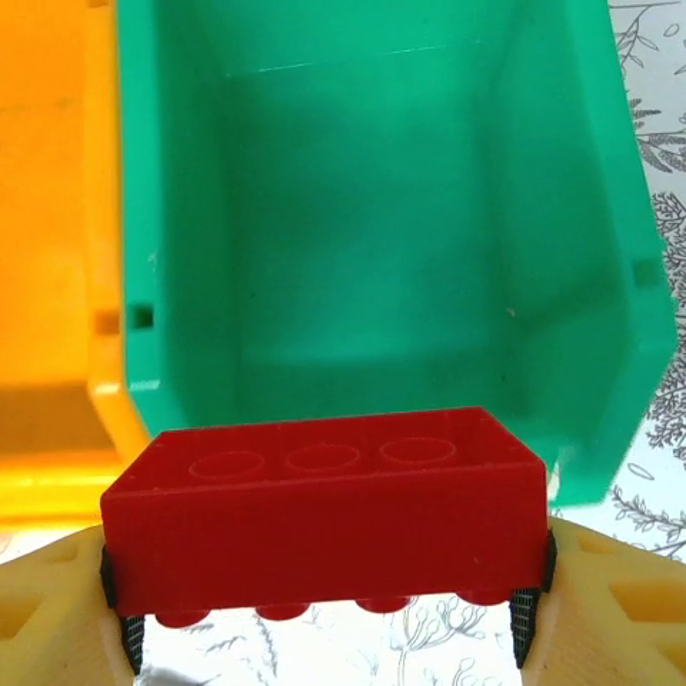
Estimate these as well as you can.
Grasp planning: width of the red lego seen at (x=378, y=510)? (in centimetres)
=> roughly 2.8 centimetres
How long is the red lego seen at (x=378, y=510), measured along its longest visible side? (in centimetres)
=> roughly 6.1 centimetres
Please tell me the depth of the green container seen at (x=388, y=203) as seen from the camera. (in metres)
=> roughly 0.208 metres
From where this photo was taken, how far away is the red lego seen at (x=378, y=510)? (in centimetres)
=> roughly 7.6 centimetres
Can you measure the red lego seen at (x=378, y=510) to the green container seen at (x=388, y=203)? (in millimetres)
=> roughly 153 millimetres
